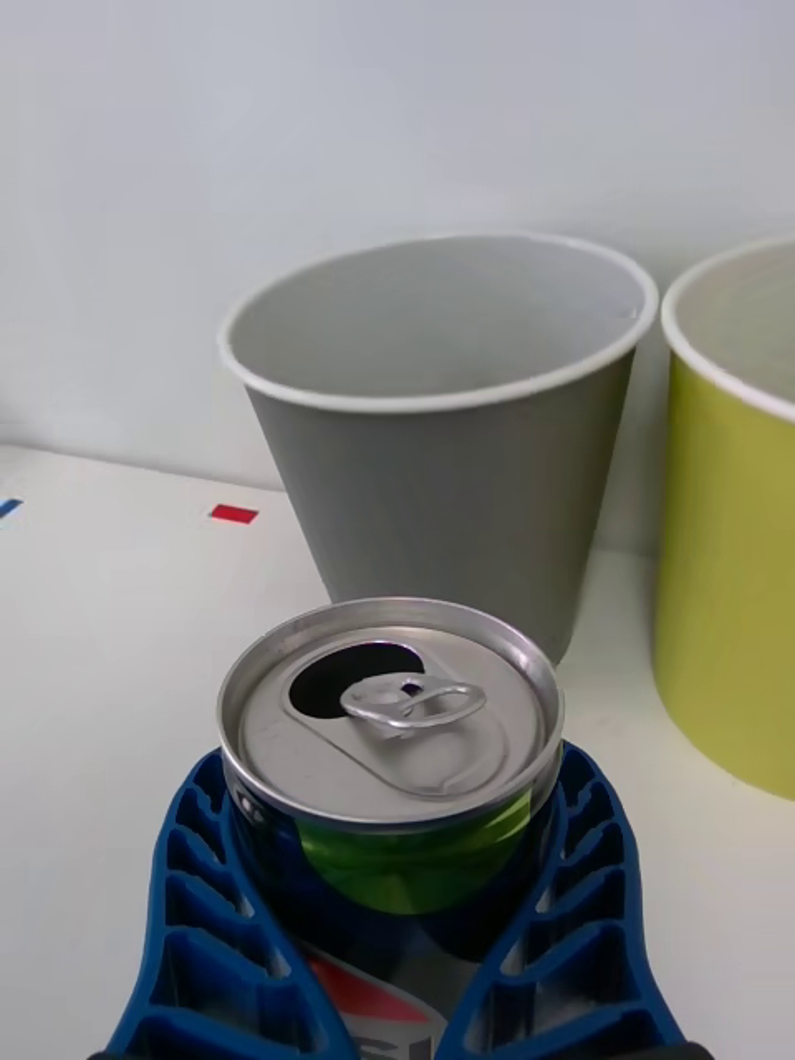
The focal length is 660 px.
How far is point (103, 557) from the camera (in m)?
0.564
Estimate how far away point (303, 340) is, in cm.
37.7
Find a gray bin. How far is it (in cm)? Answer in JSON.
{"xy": [448, 481], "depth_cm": 26.6}
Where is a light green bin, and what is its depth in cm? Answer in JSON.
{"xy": [729, 563], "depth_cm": 26.7}
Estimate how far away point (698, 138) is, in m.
0.322
